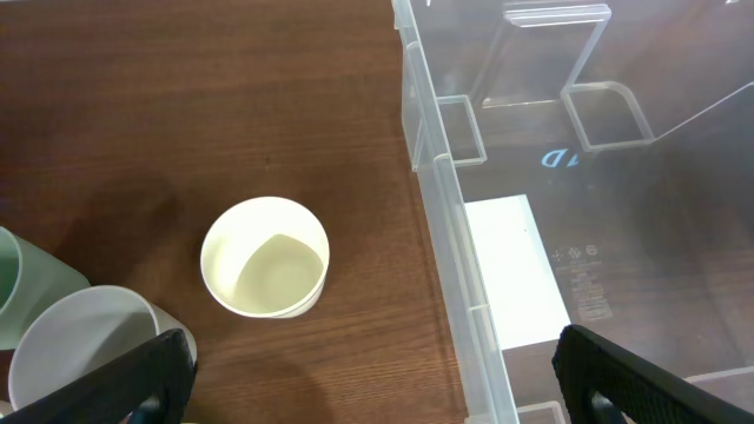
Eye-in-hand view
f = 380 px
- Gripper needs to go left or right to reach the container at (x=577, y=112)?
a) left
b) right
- b)
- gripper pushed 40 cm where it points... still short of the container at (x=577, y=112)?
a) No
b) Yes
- a)
